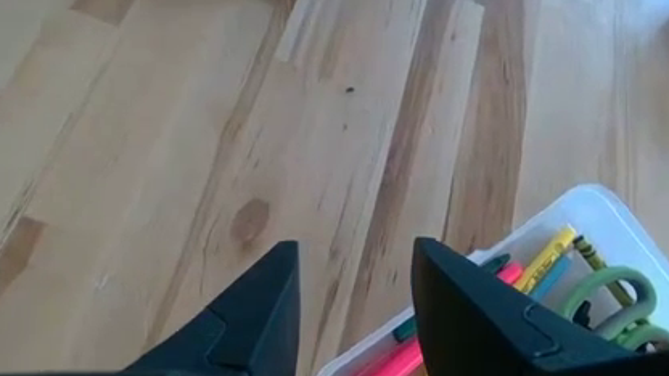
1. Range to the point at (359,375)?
Roughly 26.9 centimetres
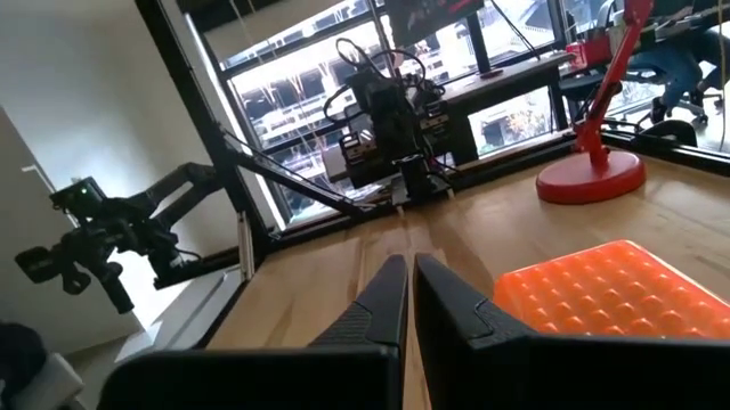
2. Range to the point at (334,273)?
Roughly 59.1 centimetres
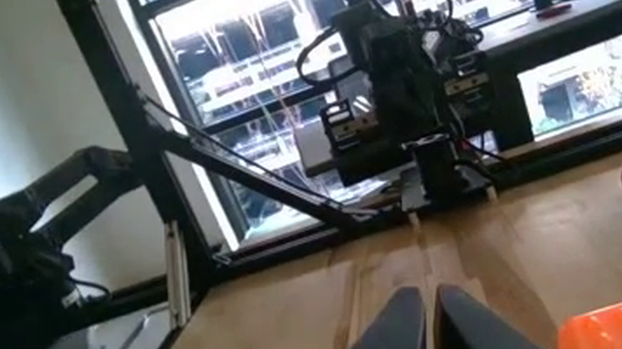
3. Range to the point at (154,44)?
Roughly 370.6 centimetres
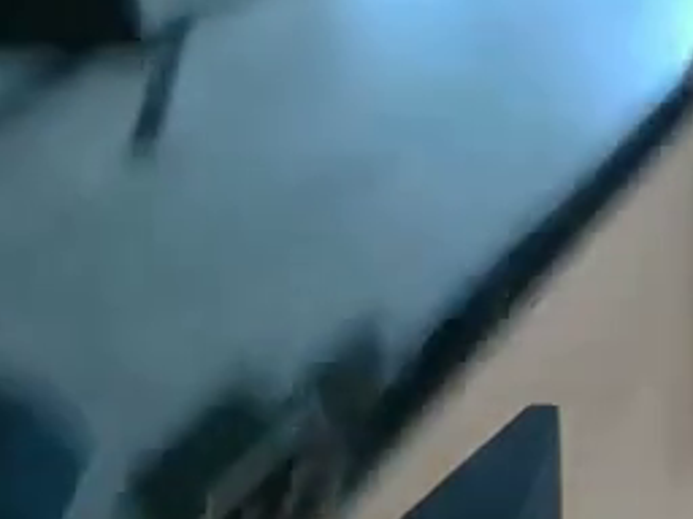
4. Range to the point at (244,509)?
Roughly 23.1 centimetres
